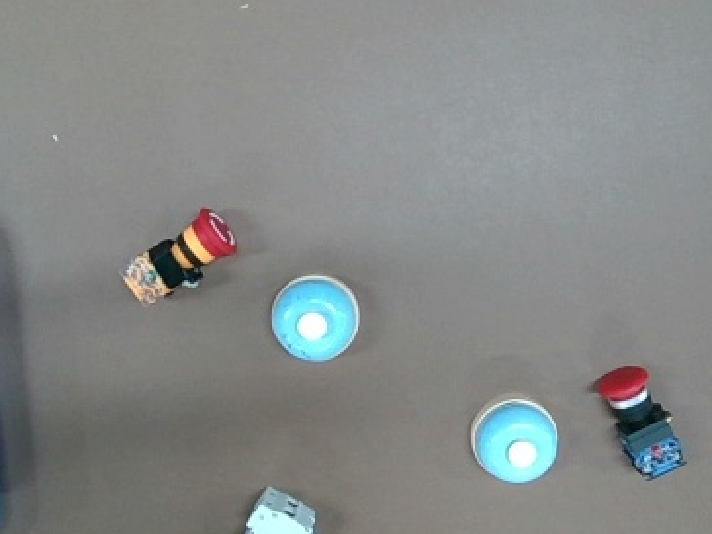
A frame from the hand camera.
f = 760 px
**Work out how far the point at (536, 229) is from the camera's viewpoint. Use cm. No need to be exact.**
About 55 centimetres from the camera.

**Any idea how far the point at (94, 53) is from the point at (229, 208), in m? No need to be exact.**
That's roughly 0.14 metres.

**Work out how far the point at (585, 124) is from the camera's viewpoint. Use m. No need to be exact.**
Roughly 0.54 metres from the viewpoint.

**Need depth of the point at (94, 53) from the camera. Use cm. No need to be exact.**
It's about 55 centimetres away.

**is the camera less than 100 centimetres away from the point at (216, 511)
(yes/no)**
Yes

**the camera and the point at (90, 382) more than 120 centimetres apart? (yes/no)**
No

